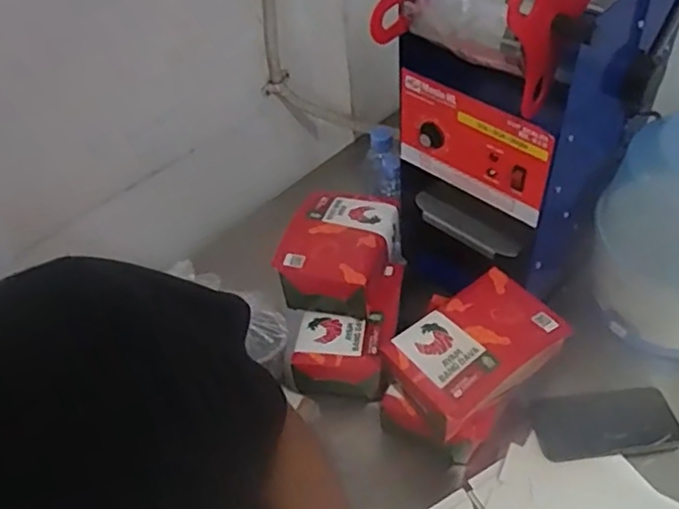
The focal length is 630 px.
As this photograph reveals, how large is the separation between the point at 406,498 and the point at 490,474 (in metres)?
0.101

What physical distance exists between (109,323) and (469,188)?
0.523m

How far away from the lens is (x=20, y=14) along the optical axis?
74.4 cm

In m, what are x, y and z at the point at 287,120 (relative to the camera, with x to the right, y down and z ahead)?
(-0.094, -0.243, 1.138)

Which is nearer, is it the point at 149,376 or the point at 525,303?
the point at 149,376

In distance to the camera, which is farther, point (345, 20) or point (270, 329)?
point (345, 20)

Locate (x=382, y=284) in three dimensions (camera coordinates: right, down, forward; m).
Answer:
(0.056, 0.039, 0.829)

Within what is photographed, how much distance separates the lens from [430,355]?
0.680 metres

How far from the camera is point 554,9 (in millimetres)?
531

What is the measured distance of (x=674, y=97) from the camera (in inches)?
31.77

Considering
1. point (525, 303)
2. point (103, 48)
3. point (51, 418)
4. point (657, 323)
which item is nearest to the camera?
point (51, 418)

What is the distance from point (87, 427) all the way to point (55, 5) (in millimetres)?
637

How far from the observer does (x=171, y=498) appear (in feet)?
1.186

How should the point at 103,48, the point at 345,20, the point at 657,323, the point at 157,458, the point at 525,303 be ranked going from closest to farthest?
1. the point at 157,458
2. the point at 525,303
3. the point at 657,323
4. the point at 103,48
5. the point at 345,20

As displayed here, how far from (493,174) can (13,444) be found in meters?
0.540

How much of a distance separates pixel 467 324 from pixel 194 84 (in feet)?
1.961

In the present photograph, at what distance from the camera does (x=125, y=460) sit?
0.347m

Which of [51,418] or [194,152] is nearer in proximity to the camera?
[51,418]

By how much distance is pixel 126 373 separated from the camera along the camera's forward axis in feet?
1.086

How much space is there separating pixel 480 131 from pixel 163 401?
0.458m

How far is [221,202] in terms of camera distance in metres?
1.079

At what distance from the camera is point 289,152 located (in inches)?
45.02

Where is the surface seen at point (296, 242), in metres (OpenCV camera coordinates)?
(-0.054, -0.015, 0.790)
